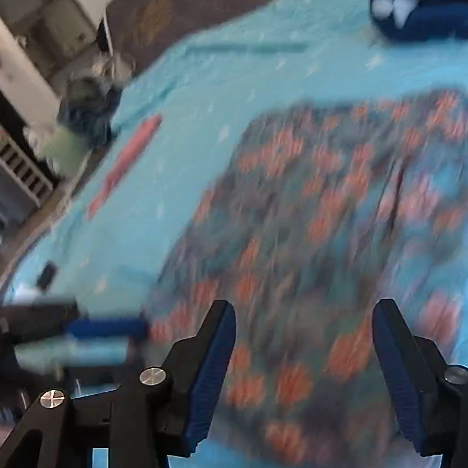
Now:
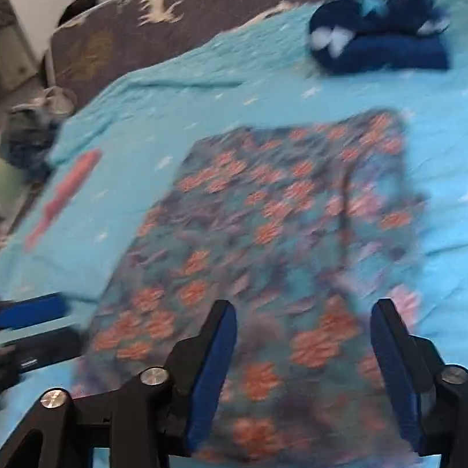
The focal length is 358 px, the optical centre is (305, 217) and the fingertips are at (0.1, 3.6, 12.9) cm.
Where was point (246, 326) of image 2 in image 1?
[287, 329]
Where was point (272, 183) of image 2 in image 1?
[330, 169]
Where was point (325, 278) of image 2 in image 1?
[369, 280]
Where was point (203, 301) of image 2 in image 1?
[252, 299]
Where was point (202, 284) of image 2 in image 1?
[252, 279]
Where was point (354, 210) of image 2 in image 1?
[406, 205]
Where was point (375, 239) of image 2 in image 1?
[422, 239]
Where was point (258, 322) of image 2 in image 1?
[298, 325]
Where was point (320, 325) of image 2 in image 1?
[358, 330]
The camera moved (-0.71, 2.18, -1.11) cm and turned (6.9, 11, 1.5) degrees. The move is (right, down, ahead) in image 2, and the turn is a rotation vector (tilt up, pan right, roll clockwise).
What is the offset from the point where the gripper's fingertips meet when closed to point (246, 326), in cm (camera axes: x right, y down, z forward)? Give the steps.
Same point in image 1: (287, 329)
Lens distortion: small
Without the rotation = (287, 329) rotated by (-6.9, -11, -1.5) degrees = (218, 384)
Shift in y = 384 - 326 = 58 px
Pixels from centre = 384 - 217 = 167 px
Depth = (focal length * move down - pixels from centre * move ahead) / shift = (358 * 2.18 - 167 * (-1.11)) / 58 = (780.44 - (-185.37)) / 58 = 965.81 / 58 = 16.7 cm
Right of the camera ≈ -2.8 cm
Down from the camera ≈ 5.2 cm
From the fingertips = (right, down, depth) - fingertips = (-2.8, 5.2, 16.7) - (0.1, 3.6, 12.9) = (-2.9, 1.6, 3.8) cm
Between the fingers? no
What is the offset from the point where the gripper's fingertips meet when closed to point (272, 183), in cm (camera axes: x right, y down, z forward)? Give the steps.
Same point in image 1: (330, 169)
Lens distortion: small
Without the rotation = (330, 169) rotated by (-6.9, -11, -1.5) degrees = (260, 213)
Shift in y = 213 - 183 = 30 px
Pixels from centre = 213 - 217 = -4 px
Depth = (focal length * move down - pixels from centre * move ahead) / shift = (358 * 2.18 - (-4) * (-1.11)) / 30 = (780.44 - 4.44) / 30 = 776 / 30 = 25.9 cm
Right of the camera = (x - centre x) * depth / focal length = (272 - 305) * 25.9 / 358 = -2.4 cm
Down from the camera = (y - centre y) * depth / focal length = (183 - 217) * 25.9 / 358 = -2.5 cm
From the fingertips = (right, down, depth) - fingertips = (-2.4, -2.5, 25.9) - (0.1, 3.6, 12.9) = (-2.5, -6.1, 13.0) cm
Between the fingers? no
